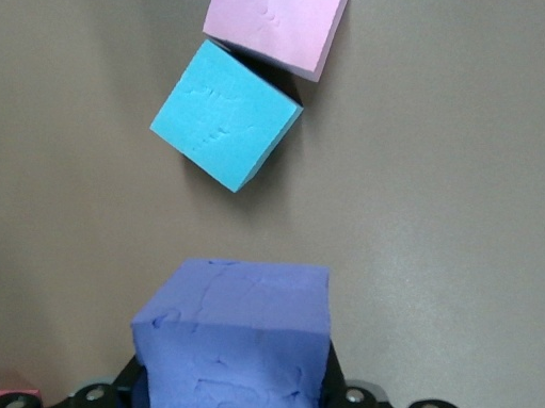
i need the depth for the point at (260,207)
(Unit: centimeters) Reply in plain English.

Looking through the camera, the point at (260,207) is about 29.4 centimeters away.

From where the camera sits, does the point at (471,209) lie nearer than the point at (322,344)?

nope

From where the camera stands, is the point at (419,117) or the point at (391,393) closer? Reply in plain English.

The nearer to the camera, of the point at (419,117) and the point at (391,393), is the point at (419,117).

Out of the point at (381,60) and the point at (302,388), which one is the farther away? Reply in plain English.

For the point at (381,60) versus the point at (302,388), the deeper object is the point at (381,60).

